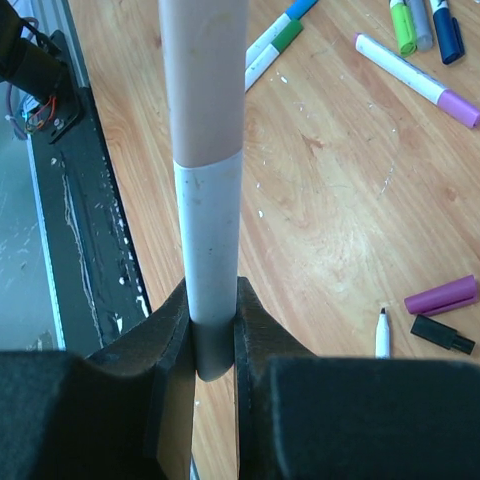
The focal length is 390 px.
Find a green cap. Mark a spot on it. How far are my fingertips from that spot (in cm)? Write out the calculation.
Where the fingertips would meet: pixel (217, 288), depth ≈ 14.9 cm
Green cap: pixel (287, 35), depth ≈ 35.1 cm
Forward = object depth − fingertip depth = 35.1 − 14.9 = 20.2 cm
Right of the fingertips ≈ 5.5 cm
Down from the fingertips ≈ -20.3 cm
Straight-line distance = √(forward² + right² + down²) = √(20.2² + 5.5² + (-20.3)²) = 29.2 cm
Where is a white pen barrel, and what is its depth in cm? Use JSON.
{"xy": [202, 30], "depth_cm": 5.0}
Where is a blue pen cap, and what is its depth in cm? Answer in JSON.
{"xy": [449, 35], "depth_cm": 26.8}
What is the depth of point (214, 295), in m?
0.088
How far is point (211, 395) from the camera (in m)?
0.312
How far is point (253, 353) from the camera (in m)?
0.078
